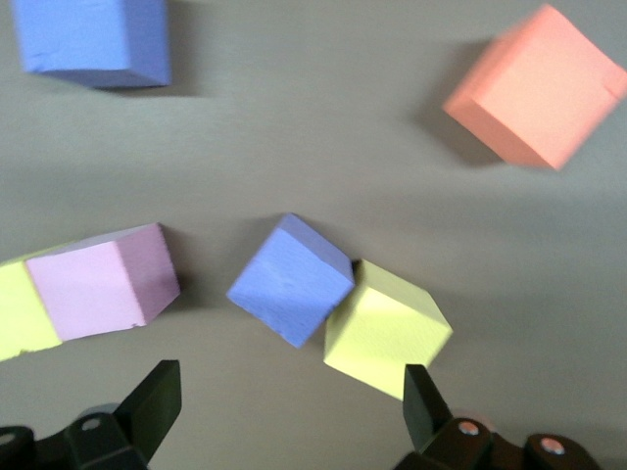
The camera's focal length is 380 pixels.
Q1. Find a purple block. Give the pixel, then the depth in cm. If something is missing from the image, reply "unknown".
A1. (291, 279), 23.8 centimeters

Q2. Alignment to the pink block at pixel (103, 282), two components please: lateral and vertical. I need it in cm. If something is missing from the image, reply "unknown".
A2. Left 12.7 centimeters and up 2.7 centimeters

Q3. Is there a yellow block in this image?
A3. Yes

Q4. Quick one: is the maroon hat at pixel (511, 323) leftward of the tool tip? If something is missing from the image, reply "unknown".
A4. unknown

